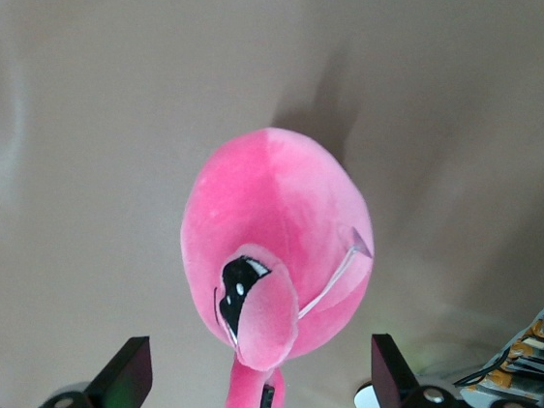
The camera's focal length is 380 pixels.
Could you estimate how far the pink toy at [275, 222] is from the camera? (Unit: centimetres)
22.6cm.

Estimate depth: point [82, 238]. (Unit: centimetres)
75.7cm.

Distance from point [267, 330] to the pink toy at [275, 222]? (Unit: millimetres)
65mm.

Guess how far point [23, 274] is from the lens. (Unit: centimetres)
82.0cm.

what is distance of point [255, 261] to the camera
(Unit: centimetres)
20.4cm.

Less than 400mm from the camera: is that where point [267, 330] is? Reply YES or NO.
YES.

